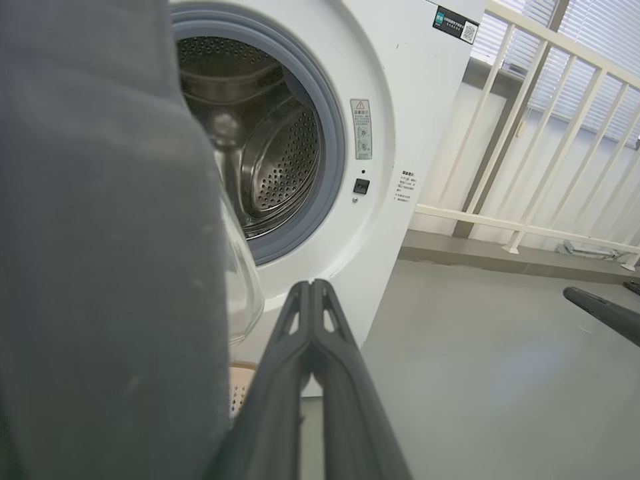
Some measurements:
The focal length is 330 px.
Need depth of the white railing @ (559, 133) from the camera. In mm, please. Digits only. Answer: 1377
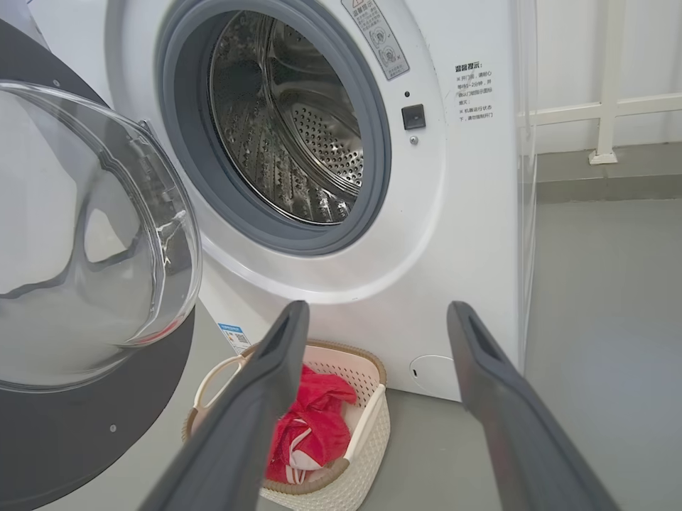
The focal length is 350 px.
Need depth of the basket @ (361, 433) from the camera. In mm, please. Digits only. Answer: 403
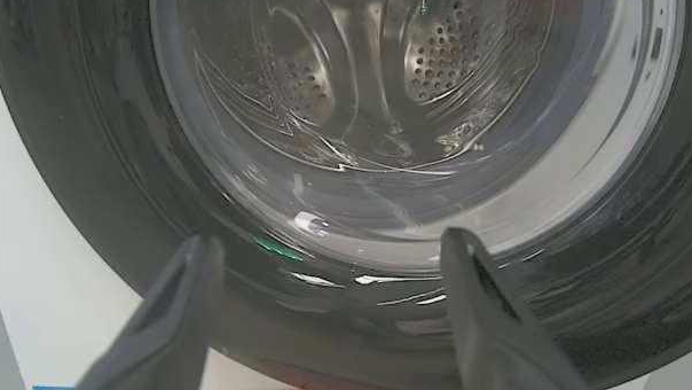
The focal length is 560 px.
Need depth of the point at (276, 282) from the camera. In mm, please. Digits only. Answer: 404
